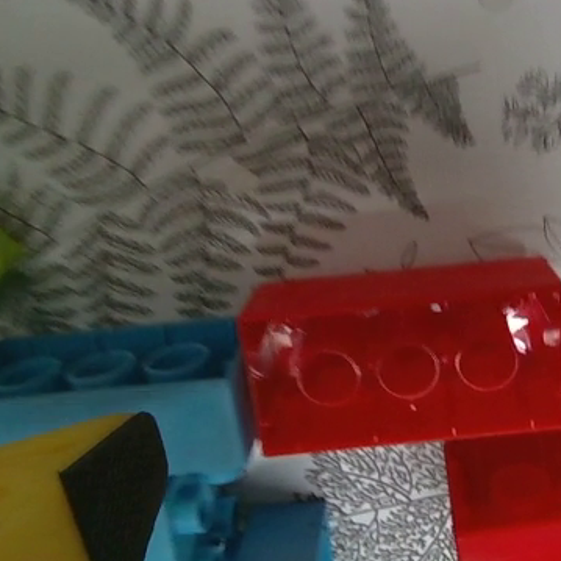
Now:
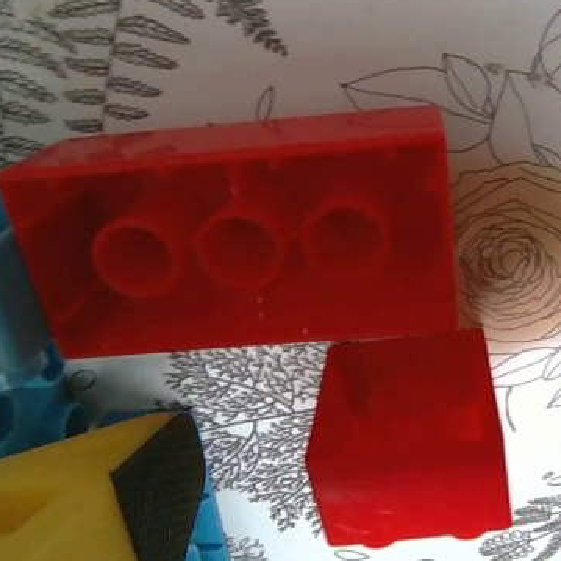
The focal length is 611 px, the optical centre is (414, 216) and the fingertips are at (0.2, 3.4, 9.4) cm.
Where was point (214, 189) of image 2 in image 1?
[388, 324]
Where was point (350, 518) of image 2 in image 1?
out of view
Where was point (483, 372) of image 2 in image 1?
out of view
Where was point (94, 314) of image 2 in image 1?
[291, 421]
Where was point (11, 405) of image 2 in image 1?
[204, 497]
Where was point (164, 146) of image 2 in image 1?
[357, 293]
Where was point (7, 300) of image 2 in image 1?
[238, 411]
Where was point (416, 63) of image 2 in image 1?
[523, 224]
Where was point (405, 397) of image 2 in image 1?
[520, 482]
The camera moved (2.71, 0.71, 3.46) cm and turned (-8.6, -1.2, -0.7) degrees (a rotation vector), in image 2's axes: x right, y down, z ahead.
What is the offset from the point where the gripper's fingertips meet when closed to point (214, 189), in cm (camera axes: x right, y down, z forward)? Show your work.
Match in image 1: (388, 324)
Lens distortion: small
Corrected for the turn = (388, 324) rotated by (8.6, 1.2, 0.7) degrees = (400, 231)
Disparity in x = 400 - 214 = 186 px
Pixels from centre = 400 - 414 = -14 px
Depth = (focal length * move right - pixels from centre * move ahead) / disparity = (611 * 2.71 - (-14) * 3.46) / 186 = (1655.81 - (-48.44)) / 186 = 1704.25 / 186 = 9.2 cm
Right of the camera = (x - centre x) * depth / focal length = (214 - 414) * 9.2 / 611 = -3.0 cm
Down from the camera = (y - centre y) * depth / focal length = (189 - 216) * 9.2 / 611 = -0.4 cm
From the fingertips = (right, down, depth) - fingertips = (-3.0, -0.4, 9.2) - (0.2, 3.4, 9.4) = (-3.2, -3.8, -0.2) cm
Between the fingers? no
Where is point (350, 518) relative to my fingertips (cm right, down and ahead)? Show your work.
Match in image 1: out of view, so can't triangulate
Estimated depth ≈ 9.8 cm
Right of the camera = (x - centre x) * depth / focal length = (350 - 414) * 9.8 / 611 = -1.0 cm
Down from the camera = (y - centre y) * depth / focal length = (518 - 216) * 9.8 / 611 = 4.8 cm
From the fingertips = (right, down, depth) - fingertips = (-1.0, 4.8, 9.8) - (0.2, 3.4, 9.4) = (-1.2, 1.4, 0.4) cm
Between the fingers? maybe
